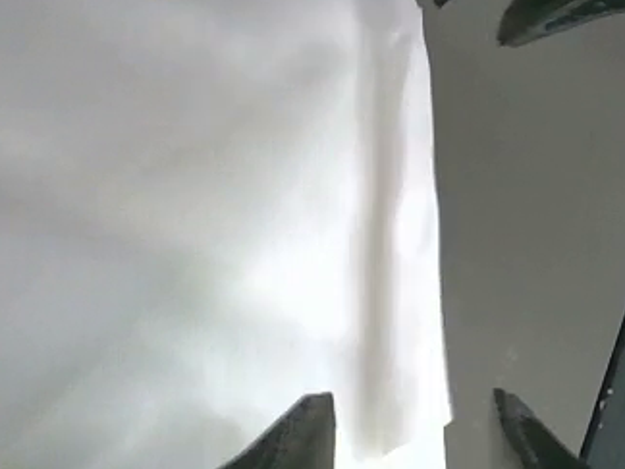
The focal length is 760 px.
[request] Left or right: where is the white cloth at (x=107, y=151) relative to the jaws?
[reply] left
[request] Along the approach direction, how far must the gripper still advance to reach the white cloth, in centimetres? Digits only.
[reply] 4.4
